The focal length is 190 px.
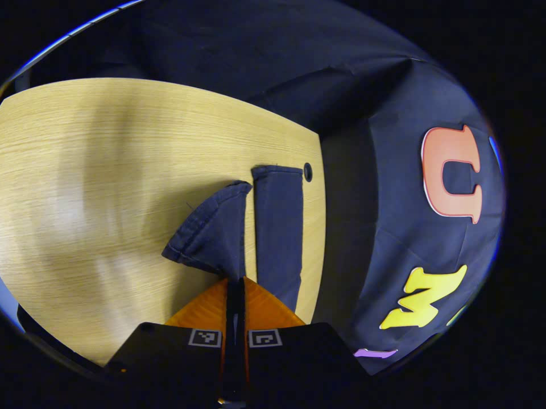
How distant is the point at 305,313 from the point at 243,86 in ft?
3.133

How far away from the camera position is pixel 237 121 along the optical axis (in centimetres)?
25.4

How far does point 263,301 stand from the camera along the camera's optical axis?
0.102 m

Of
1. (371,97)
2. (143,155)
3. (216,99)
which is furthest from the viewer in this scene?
(371,97)

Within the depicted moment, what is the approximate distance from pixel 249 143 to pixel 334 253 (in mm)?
491

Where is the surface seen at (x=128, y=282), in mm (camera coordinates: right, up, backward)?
(-145, -94, -128)

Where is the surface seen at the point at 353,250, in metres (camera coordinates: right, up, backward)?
(0.258, -0.157, -0.516)

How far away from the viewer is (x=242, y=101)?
261 mm

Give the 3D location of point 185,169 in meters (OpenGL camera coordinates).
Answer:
(-0.099, 0.047, -0.188)

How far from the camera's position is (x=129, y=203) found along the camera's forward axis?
0.136m

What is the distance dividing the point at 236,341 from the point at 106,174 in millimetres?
182

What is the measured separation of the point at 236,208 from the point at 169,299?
15.8 centimetres

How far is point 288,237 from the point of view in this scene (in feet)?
1.227

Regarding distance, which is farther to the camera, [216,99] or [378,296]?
[378,296]

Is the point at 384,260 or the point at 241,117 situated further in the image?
the point at 384,260

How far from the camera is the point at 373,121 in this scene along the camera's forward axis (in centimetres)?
40.3

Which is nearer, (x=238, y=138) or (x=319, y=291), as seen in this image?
(x=238, y=138)

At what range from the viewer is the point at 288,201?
0.363 meters

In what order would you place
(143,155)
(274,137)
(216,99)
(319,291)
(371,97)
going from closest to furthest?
(143,155)
(216,99)
(274,137)
(371,97)
(319,291)

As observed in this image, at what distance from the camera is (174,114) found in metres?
0.168

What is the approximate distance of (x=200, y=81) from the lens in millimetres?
456

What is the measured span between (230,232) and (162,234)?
3.09 inches

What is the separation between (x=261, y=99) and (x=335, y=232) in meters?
0.589
